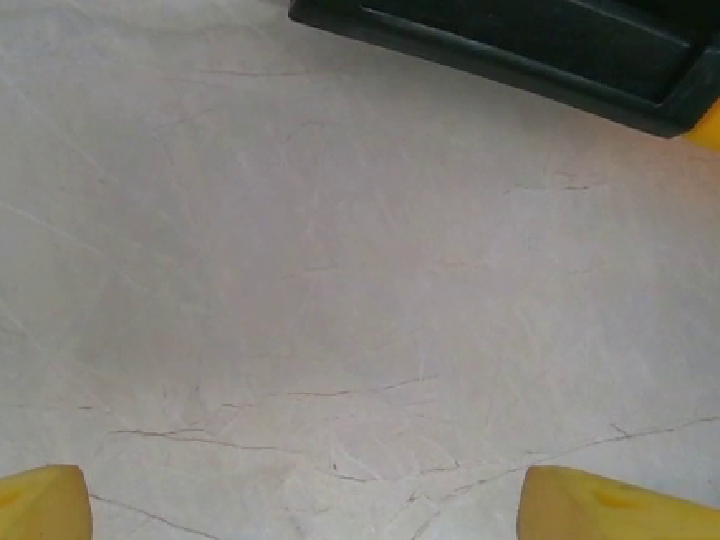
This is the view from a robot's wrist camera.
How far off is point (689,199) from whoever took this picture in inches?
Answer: 9.2
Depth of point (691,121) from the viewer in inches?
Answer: 7.5
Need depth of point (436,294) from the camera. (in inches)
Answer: 7.6
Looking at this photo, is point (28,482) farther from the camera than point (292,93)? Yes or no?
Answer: No
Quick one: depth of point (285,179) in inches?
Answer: 7.0
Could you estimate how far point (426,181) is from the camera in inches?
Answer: 7.7
